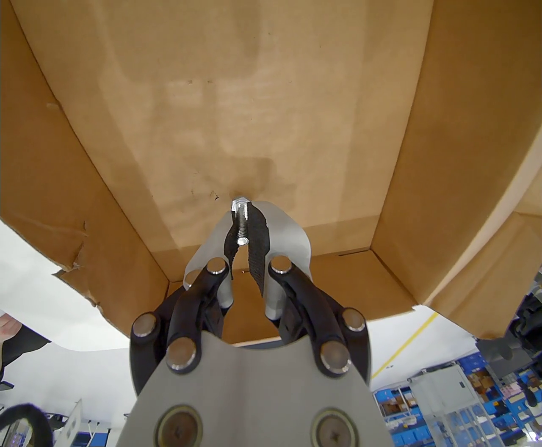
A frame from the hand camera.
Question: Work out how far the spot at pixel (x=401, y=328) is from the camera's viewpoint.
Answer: The spot at pixel (x=401, y=328) sits about 89.6 in away.

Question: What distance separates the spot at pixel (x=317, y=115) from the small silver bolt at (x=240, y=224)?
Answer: I get 3.2 in.

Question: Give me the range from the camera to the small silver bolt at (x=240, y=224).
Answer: The depth is 4.9 in.

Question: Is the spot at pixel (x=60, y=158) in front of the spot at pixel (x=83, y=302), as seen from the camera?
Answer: yes

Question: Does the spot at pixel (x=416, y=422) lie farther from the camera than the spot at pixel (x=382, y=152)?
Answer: yes

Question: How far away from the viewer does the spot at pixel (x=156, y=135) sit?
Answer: About 4.6 in.

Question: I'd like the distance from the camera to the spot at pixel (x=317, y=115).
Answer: Maybe 4.7 in.

